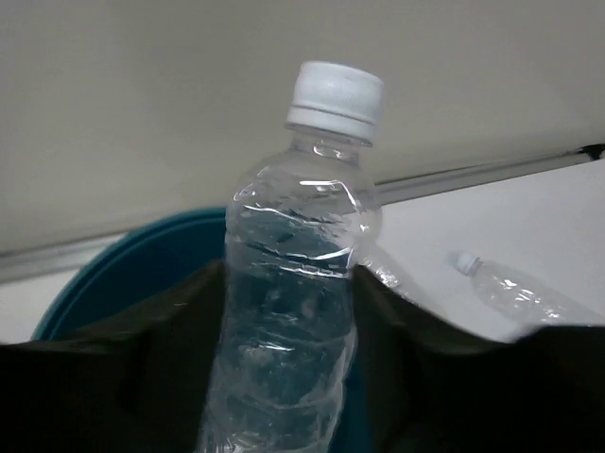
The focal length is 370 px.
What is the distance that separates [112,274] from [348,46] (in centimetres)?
33.1

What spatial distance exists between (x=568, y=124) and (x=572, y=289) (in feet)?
0.975

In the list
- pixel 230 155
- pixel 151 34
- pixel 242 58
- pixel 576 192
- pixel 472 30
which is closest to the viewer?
pixel 151 34

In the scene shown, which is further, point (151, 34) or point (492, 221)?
point (492, 221)

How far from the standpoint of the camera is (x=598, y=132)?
70.6cm

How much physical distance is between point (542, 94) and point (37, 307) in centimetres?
81.4

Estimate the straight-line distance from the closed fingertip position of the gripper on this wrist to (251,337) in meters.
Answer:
0.038

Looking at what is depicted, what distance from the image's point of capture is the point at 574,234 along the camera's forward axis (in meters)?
0.630

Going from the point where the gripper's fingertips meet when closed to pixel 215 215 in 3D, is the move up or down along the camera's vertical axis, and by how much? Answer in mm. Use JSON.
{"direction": "up", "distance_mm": 28}

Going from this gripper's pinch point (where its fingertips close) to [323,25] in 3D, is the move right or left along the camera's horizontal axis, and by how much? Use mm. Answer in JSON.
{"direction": "right", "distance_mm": 28}

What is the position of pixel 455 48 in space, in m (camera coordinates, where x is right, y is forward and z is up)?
(0.185, 0.446, 0.220)

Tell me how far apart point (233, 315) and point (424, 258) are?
0.488 metres

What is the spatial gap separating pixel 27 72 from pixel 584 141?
895mm

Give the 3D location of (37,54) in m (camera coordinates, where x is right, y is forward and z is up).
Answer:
(-0.240, 0.332, 0.159)

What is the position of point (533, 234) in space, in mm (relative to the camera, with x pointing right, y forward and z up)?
(393, 627, -8)

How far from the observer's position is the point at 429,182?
0.677 m

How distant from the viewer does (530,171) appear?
706 millimetres

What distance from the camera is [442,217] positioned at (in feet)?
2.093

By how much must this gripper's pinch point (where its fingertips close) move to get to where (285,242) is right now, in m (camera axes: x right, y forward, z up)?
(-0.001, 0.009, 0.011)

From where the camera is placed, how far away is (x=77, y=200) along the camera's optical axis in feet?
1.668

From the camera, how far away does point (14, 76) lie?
345 mm

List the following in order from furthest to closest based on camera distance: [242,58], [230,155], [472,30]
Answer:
[230,155], [472,30], [242,58]

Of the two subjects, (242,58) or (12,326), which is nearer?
(242,58)

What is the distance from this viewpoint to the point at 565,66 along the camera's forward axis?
1.716 feet

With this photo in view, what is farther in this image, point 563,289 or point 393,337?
point 563,289

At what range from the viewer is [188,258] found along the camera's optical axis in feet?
1.078

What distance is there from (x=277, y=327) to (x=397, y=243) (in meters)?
0.474
